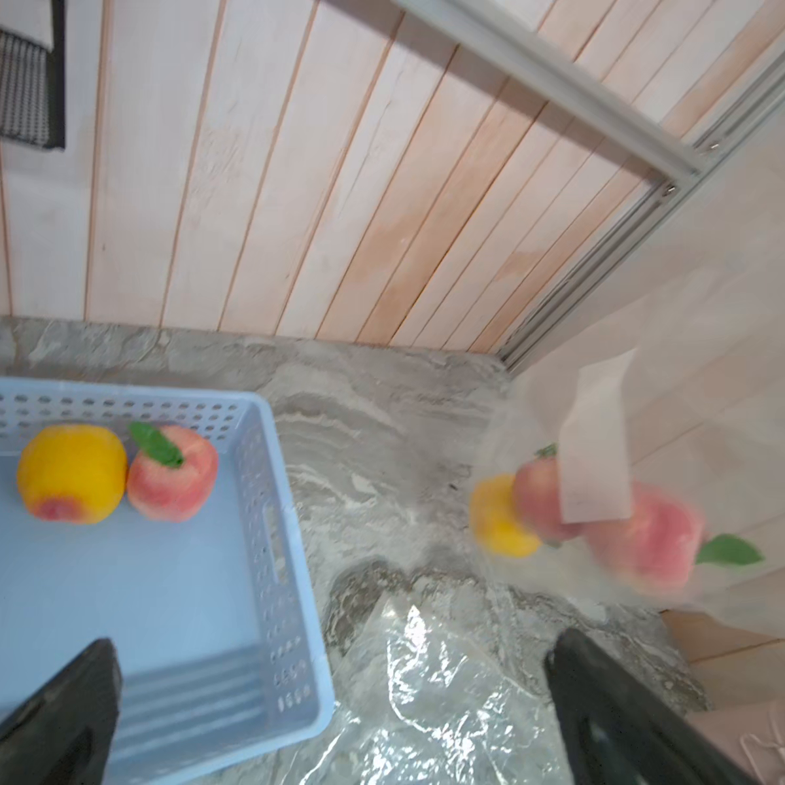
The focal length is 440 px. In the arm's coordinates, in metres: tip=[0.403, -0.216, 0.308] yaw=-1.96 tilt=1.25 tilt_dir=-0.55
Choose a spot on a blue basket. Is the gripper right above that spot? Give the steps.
Blue basket: pixel (290, 544)
Spot straight below the gripper: (153, 774)
Offset right in the image: about 0.057 m
Offset up in the image: about 0.126 m
Image right, in the arm's axes = (cos(yaw), sin(yaw)) = (cos(-1.96), sin(-1.96)) = (-0.379, -0.925)
Image up, in the arm's axes = (-sin(yaw), cos(yaw)) = (0.925, -0.379)
Move = offset right * image right + offset up * image up = 0.057 * (-0.379, -0.925) + 0.126 * (0.925, -0.379) = (0.095, -0.100) m
Goal = tip + move = (0.403, -0.216) + (0.095, -0.100) = (0.498, -0.316) m
Length of the move = sqrt(0.095^2 + (-0.100)^2) = 0.138 m
Lined up (within 0.02 m)? 0.138 >= 0.02, so no
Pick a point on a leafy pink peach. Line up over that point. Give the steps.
Leafy pink peach: pixel (173, 472)
Spot straight below the gripper: (153, 774)
Offset right in the image: about -0.040 m (as if seen from straight overhead; perspective puts the point's pixel right of the landing spot)
Offset up in the image: about 0.171 m
Image right, in the arm's axes = (cos(yaw), sin(yaw)) = (cos(-1.96), sin(-1.96)) = (-0.379, -0.925)
Image up, in the arm's axes = (-sin(yaw), cos(yaw)) = (0.925, -0.379)
Move = offset right * image right + offset up * image up = -0.040 * (-0.379, -0.925) + 0.171 * (0.925, -0.379) = (0.173, -0.028) m
Goal = tip + move = (0.403, -0.216) + (0.173, -0.028) = (0.576, -0.244) m
Length of the move = sqrt(0.173^2 + (-0.028)^2) = 0.175 m
Lined up before moving (within 0.02 m)? 0.175 >= 0.02, so no
